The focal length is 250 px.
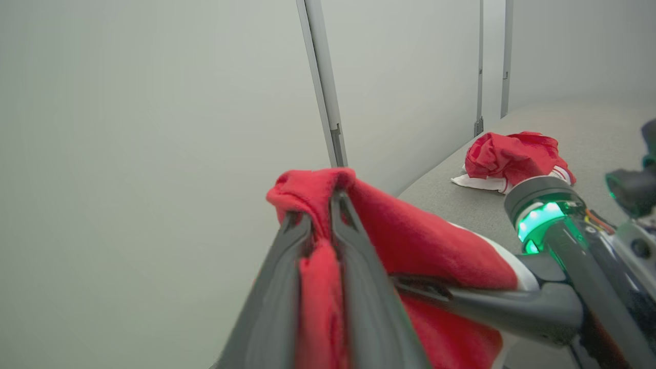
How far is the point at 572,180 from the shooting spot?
0.459m

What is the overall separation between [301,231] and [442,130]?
1288 millimetres

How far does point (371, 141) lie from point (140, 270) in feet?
2.353

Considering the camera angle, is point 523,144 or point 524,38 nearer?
point 523,144

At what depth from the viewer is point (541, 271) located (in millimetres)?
112

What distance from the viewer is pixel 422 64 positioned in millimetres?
990

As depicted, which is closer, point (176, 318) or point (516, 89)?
point (176, 318)

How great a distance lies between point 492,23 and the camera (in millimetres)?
1220

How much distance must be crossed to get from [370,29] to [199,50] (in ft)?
1.724

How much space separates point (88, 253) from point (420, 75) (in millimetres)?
1109

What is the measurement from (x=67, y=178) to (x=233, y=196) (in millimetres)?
277

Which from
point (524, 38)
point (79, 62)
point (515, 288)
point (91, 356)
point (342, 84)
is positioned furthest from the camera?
point (524, 38)

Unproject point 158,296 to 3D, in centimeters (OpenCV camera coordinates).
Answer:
(-33.9, 24.3, 49.7)

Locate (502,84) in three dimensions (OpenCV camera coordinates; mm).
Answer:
(941, -491, 1309)

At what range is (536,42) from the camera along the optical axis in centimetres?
107.8

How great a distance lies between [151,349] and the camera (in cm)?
50.3

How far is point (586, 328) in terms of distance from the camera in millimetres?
94

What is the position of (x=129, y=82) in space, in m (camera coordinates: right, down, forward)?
(-0.330, -0.159, 0.412)

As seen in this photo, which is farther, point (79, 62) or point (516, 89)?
point (516, 89)

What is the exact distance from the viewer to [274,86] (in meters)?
0.591

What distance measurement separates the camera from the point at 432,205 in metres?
0.540

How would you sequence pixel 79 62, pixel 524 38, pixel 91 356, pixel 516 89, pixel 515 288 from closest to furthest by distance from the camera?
1. pixel 515 288
2. pixel 79 62
3. pixel 91 356
4. pixel 524 38
5. pixel 516 89

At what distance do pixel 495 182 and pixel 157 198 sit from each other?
2.159ft
